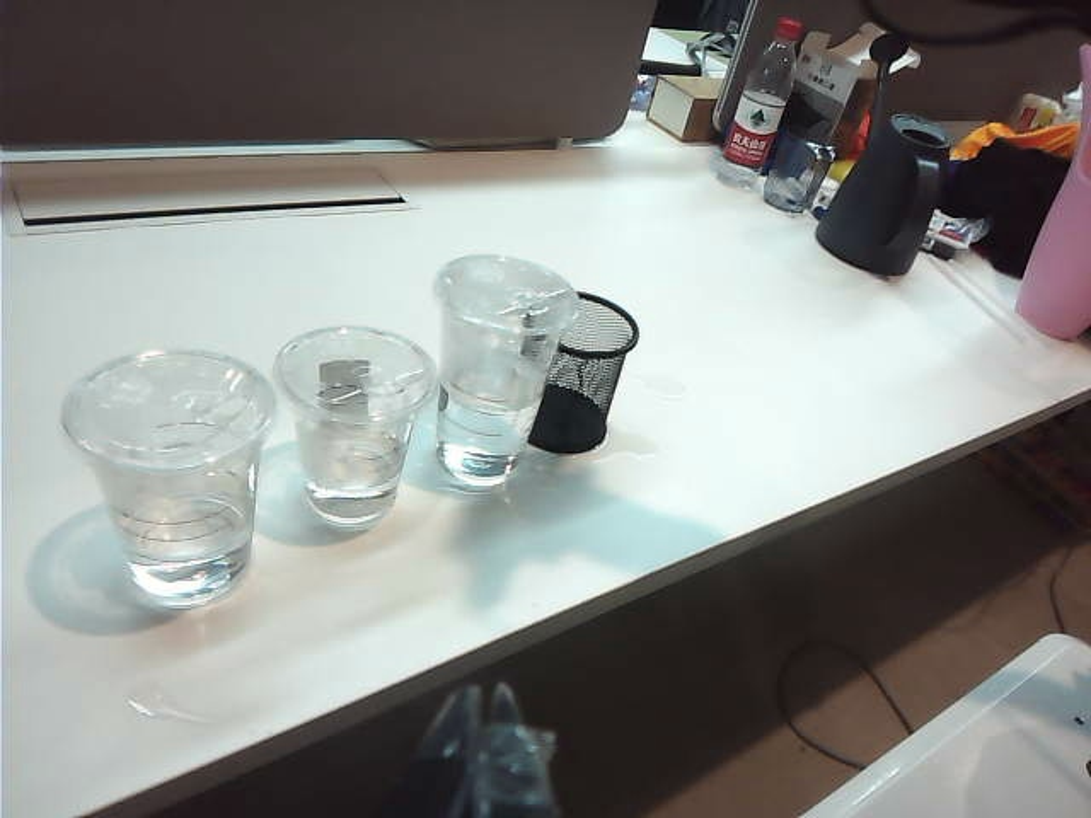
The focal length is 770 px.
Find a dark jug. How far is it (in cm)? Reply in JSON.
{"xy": [887, 196], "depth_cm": 99.9}
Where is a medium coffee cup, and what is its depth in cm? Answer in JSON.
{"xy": [169, 471], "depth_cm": 36.7}
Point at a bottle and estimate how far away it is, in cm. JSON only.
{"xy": [754, 118], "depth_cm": 116.1}
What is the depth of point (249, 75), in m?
0.872
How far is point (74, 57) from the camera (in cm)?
76.7
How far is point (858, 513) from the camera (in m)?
1.847
